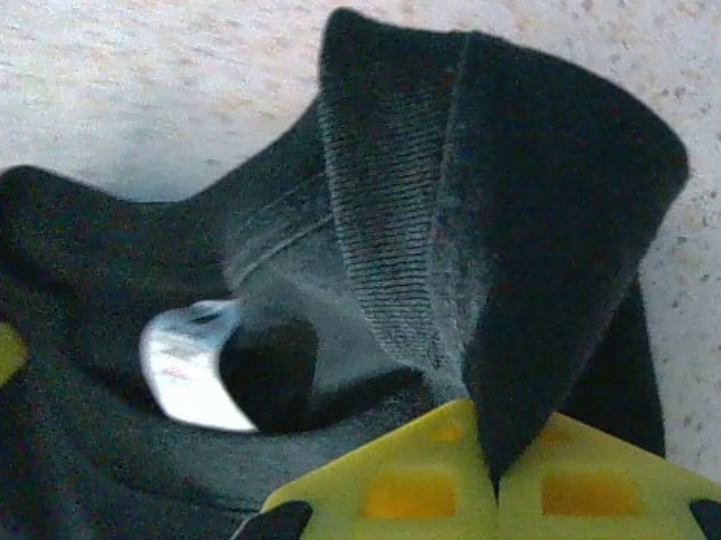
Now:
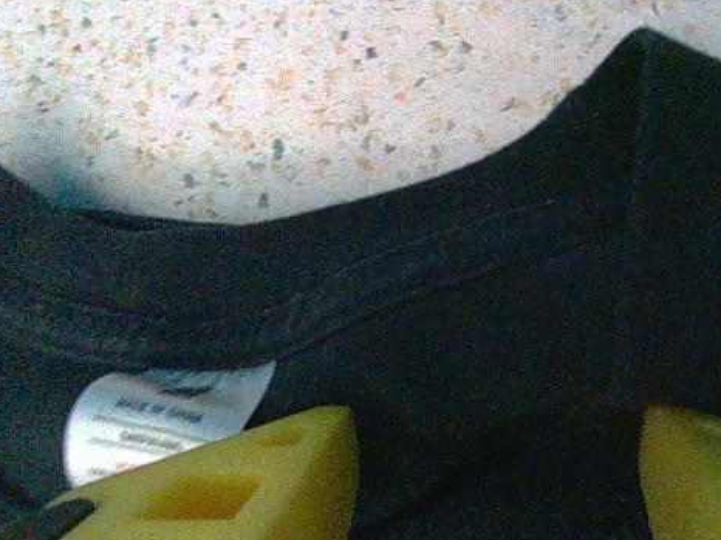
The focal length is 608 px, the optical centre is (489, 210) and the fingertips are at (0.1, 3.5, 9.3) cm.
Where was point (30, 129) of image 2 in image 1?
[174, 95]
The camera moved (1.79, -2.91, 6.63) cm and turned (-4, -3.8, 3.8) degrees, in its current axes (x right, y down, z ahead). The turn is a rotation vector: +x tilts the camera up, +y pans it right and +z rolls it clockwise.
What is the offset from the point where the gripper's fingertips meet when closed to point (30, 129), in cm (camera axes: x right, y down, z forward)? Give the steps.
In image 1: (174, 95)
Lens distortion: small
Without the rotation = (174, 95) rotated by (4, 3.8, -3.8) degrees = (211, 74)
Disparity in x = 211 - 30 = 181 px
Pixels from centre = 211 - 489 = -278 px
Depth = (focal length * move right - pixels from centre * move ahead) / disparity = (608 * 1.79 - (-278) * 6.63) / 181 = (1088.32 - (-1843.14)) / 181 = 2931.46 / 181 = 16.2 cm
Right of the camera ≈ -12.4 cm
Down from the camera ≈ -2.2 cm
From the fingertips = (right, down, depth) - fingertips = (-12.4, -2.2, 16.2) - (0.1, 3.5, 9.3) = (-12.5, -5.7, 6.9) cm
Would the fingertips close on that exact spot? no
